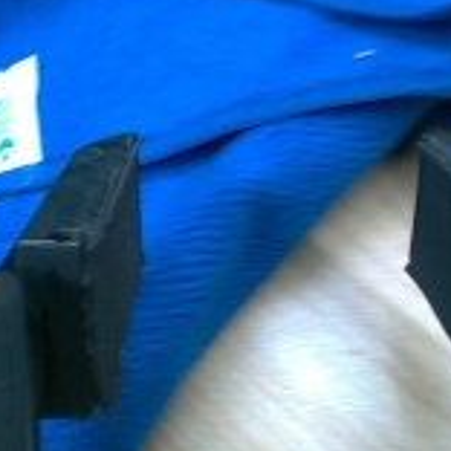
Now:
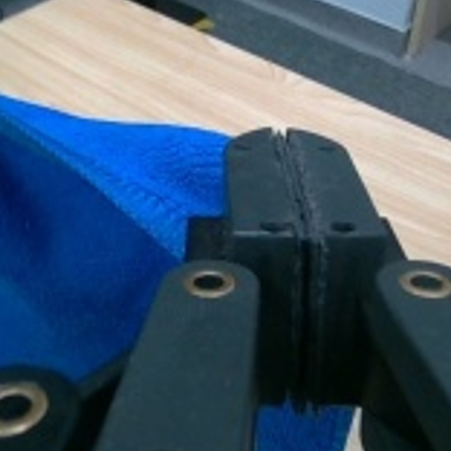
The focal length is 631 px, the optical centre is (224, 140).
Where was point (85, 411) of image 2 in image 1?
on the gripper
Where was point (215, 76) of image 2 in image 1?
out of view
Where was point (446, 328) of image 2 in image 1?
on the gripper
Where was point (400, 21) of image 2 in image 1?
out of view
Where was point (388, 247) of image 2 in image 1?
on the gripper
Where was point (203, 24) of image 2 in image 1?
out of view
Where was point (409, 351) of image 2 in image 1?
on the gripper
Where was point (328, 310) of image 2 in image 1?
on the gripper
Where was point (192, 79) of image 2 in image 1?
out of view
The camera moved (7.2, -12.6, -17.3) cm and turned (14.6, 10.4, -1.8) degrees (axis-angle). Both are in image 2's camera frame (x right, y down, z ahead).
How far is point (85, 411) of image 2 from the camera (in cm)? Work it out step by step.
Match in image 1: it moves with the camera, so can't triangulate
Depth by eye: about 5.7 cm
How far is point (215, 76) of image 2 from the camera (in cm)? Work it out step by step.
Match in image 1: out of view, so can't triangulate
Depth by eye: about 60.1 cm
